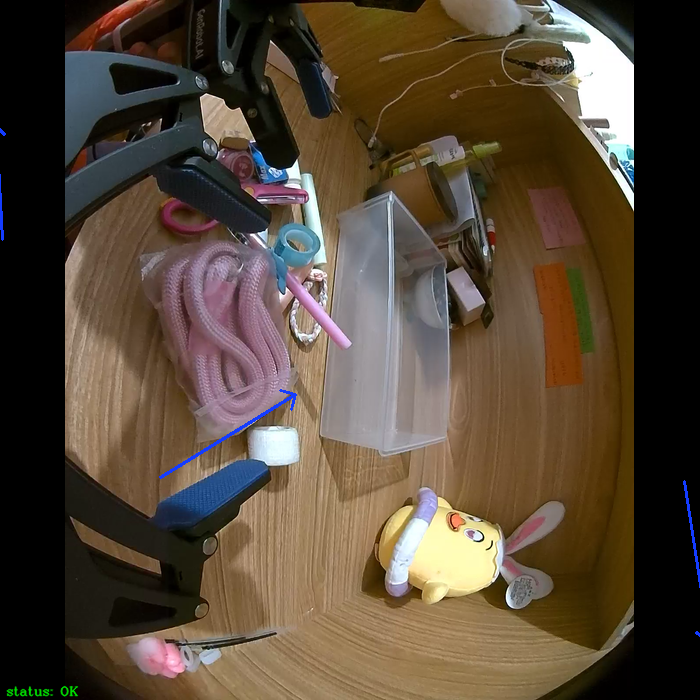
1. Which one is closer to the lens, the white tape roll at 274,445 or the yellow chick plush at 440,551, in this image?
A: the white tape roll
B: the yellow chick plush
A: the white tape roll
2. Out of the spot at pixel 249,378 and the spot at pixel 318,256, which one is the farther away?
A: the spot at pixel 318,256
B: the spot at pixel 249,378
A: the spot at pixel 318,256
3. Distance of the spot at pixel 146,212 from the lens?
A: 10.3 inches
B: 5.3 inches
B: 5.3 inches
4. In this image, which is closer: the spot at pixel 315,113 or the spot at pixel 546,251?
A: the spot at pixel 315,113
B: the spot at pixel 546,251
A: the spot at pixel 315,113
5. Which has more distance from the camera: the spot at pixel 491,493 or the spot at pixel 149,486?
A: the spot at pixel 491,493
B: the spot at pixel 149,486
A: the spot at pixel 491,493
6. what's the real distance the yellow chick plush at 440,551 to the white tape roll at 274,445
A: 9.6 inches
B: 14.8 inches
A: 9.6 inches
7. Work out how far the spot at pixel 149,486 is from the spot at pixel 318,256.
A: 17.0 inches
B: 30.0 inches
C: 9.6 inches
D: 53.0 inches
C: 9.6 inches
